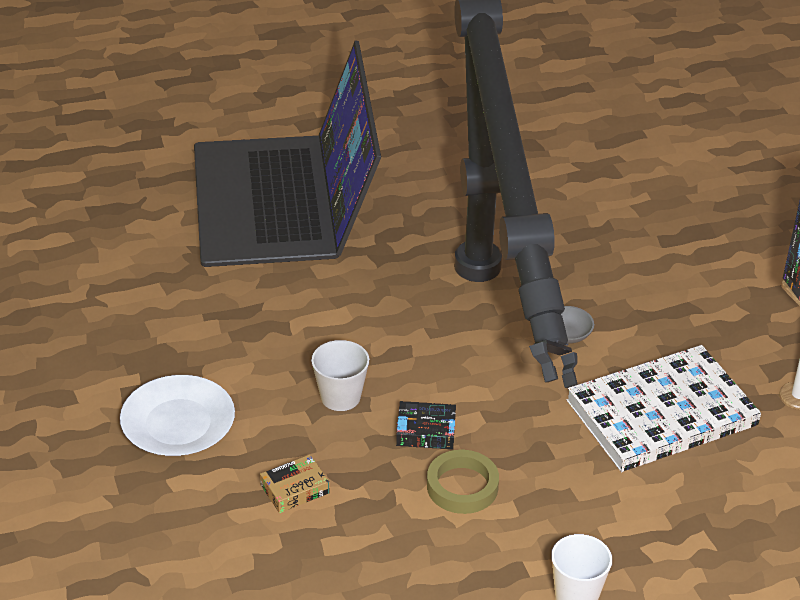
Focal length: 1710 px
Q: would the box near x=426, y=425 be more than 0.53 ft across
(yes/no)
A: No.
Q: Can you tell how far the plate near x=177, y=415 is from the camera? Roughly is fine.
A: Around 9 ft.
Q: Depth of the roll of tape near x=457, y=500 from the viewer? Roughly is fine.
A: Around 8 ft.
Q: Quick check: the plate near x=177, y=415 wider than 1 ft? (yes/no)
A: No.
